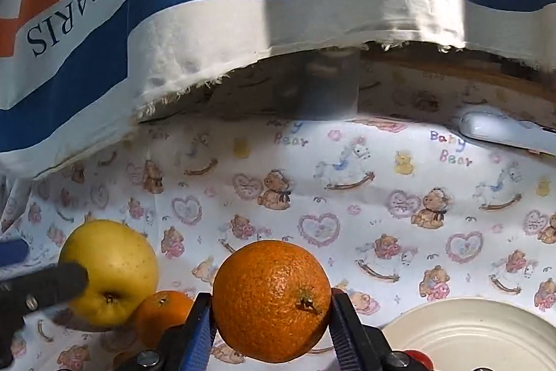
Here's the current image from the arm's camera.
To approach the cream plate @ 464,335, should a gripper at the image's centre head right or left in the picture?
Right.
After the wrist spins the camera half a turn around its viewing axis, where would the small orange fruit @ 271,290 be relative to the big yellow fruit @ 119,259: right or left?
Left.
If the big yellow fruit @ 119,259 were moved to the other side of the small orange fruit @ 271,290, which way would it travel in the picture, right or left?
Right.
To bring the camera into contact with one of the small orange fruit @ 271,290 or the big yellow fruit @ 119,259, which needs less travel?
The small orange fruit.
